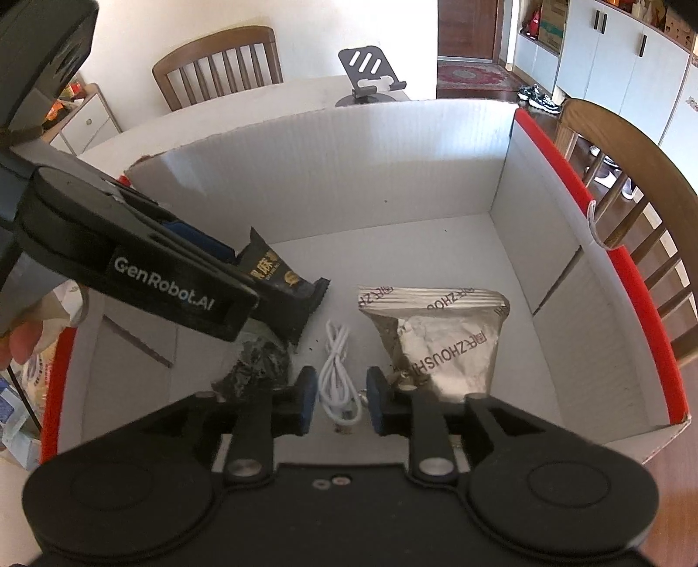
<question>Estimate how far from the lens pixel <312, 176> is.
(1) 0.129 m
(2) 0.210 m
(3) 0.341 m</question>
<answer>2</answer>
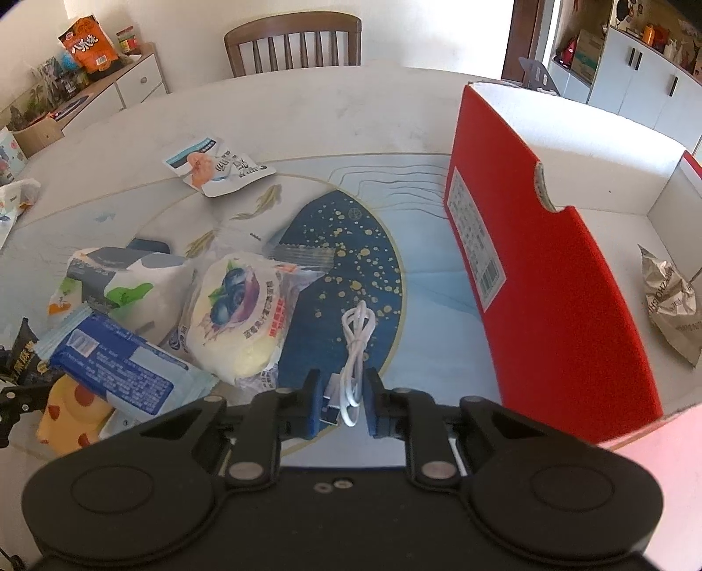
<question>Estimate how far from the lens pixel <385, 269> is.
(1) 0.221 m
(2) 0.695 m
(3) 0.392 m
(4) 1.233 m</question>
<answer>1</answer>
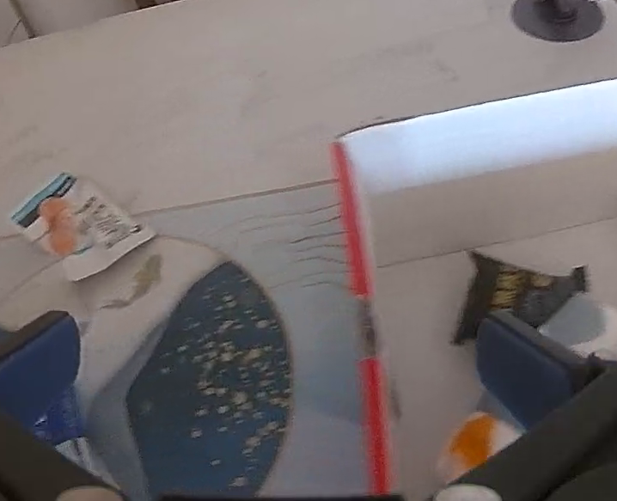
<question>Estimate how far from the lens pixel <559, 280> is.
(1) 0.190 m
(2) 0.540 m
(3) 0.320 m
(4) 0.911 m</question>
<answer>3</answer>
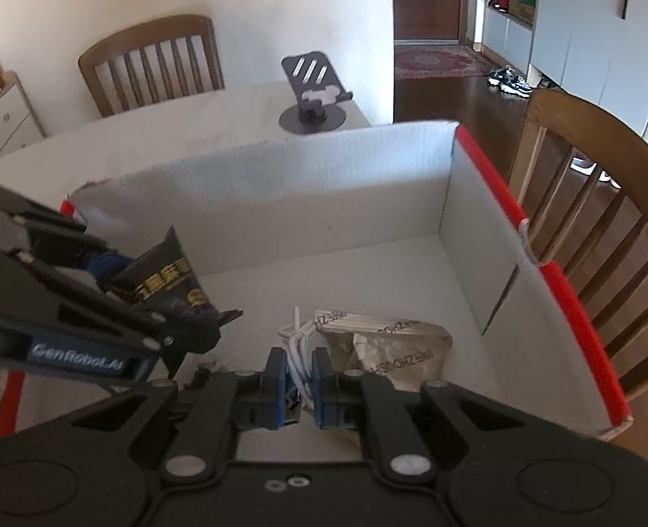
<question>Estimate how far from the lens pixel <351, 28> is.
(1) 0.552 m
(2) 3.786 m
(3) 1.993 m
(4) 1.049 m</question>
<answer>4</answer>
